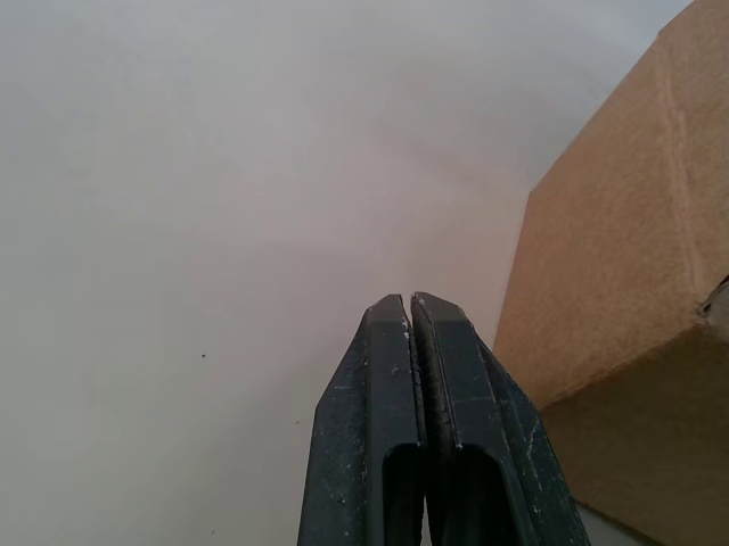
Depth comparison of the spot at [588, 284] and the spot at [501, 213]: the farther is the spot at [501, 213].
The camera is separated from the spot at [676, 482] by 0.078 metres.
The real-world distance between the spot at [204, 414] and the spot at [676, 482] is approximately 0.090 metres.
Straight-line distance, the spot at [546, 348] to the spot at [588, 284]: 0.015 metres.
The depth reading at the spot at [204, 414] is 0.093 metres.
